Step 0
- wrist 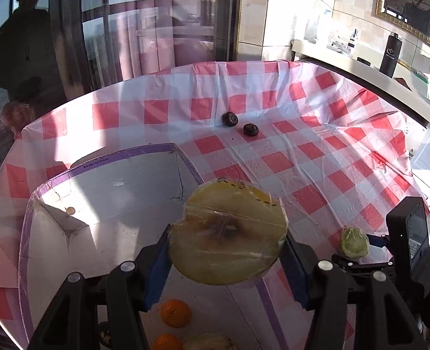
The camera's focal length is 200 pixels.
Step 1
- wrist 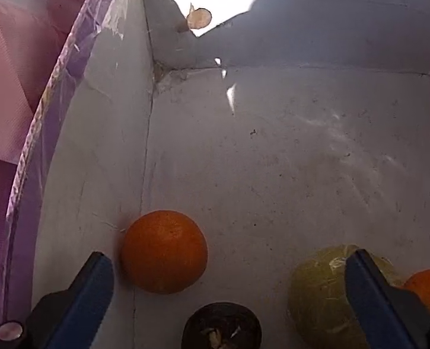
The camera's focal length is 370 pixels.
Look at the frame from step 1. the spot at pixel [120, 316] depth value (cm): 18
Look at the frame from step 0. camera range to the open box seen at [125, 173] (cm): 27
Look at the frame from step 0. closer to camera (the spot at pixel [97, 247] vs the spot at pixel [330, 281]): spot at pixel [330, 281]
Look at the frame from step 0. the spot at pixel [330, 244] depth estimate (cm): 28
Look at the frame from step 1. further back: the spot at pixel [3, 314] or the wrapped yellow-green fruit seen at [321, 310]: wrapped yellow-green fruit seen at [321, 310]
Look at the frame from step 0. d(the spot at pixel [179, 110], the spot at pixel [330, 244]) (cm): 41
